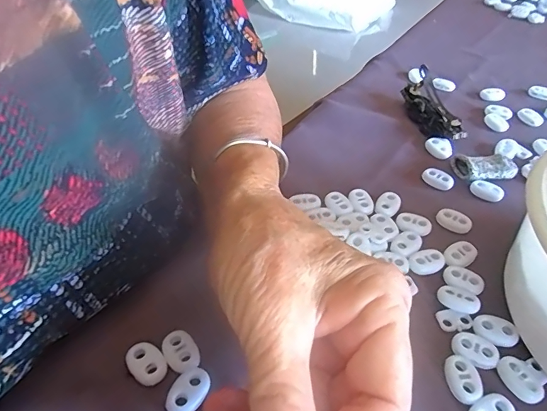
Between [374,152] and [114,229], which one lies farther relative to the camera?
[374,152]

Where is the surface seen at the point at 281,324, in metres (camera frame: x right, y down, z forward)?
(0.003, 0.039, 0.138)

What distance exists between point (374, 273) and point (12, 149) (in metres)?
0.14

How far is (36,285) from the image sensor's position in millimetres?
180

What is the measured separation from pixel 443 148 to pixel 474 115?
3.27 inches

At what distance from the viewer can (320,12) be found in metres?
1.67

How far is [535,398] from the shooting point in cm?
18.5

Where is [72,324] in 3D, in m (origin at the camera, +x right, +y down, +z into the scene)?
(-0.094, 0.056, 0.201)

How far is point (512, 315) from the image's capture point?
212 mm

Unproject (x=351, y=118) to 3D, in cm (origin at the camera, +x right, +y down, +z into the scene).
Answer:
(6.8, -7.6, 35.8)

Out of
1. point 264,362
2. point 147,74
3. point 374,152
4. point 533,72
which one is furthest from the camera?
point 533,72

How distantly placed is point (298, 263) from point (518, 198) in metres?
0.21

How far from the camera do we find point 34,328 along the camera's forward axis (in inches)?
7.35

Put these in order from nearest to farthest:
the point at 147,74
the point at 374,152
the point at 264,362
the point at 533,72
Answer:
the point at 264,362 → the point at 147,74 → the point at 374,152 → the point at 533,72

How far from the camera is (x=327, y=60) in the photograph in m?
1.75

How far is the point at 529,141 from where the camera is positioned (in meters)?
0.33

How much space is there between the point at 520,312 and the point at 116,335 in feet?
0.68

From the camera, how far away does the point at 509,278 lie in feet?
0.72

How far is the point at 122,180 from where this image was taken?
203mm

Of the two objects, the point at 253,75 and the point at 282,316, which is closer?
the point at 282,316

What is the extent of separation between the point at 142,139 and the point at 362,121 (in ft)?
0.67

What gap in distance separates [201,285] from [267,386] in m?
0.12
